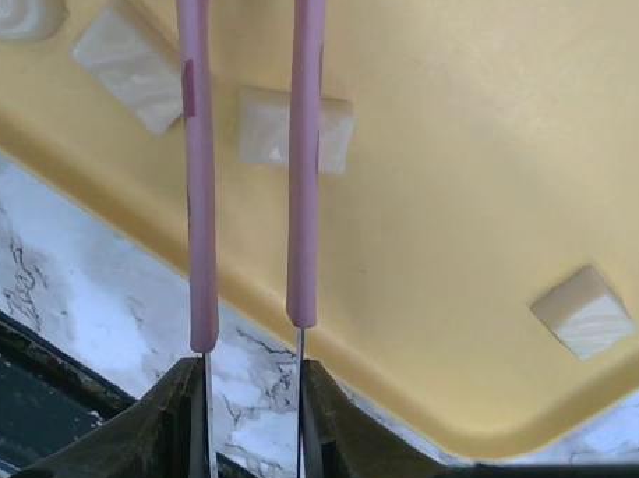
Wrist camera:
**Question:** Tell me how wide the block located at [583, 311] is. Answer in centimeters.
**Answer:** 2.5 centimeters.

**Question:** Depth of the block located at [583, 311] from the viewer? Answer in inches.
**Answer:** 7.8 inches.

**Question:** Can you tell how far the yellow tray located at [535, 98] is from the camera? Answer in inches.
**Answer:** 6.7 inches.

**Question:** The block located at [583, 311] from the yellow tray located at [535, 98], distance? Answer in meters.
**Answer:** 0.079 meters.

